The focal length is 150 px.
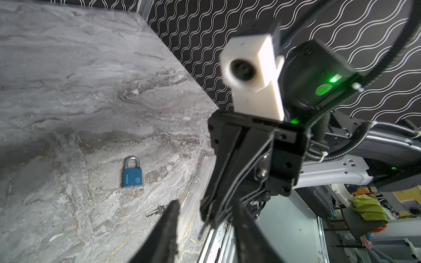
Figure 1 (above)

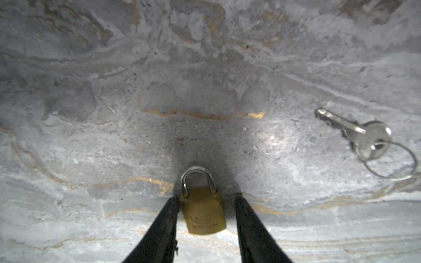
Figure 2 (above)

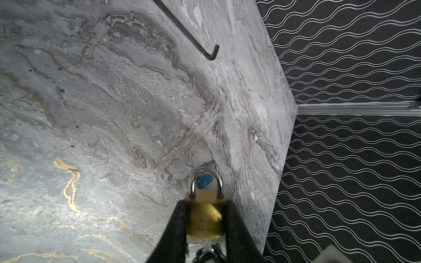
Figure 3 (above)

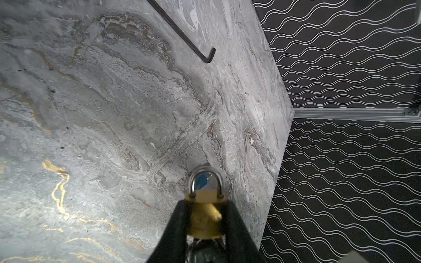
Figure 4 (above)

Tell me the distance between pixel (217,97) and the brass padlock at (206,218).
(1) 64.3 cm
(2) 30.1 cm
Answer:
(2) 30.1 cm
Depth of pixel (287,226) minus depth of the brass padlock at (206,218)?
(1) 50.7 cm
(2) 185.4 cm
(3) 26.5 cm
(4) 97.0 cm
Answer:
(1) 50.7 cm
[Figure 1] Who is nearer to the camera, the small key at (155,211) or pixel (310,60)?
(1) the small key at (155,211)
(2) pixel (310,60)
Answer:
(2) pixel (310,60)
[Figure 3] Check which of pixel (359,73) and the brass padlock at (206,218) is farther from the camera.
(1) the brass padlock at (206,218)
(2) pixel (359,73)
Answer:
(2) pixel (359,73)
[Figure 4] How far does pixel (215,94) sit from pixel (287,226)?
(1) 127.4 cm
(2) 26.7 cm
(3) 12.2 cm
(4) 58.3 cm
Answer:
(4) 58.3 cm
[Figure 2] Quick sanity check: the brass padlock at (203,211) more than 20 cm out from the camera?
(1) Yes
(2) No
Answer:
(2) No
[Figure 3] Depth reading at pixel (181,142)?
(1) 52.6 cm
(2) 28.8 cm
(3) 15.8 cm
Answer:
(2) 28.8 cm
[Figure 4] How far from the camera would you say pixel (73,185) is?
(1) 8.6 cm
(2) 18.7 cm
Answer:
(2) 18.7 cm
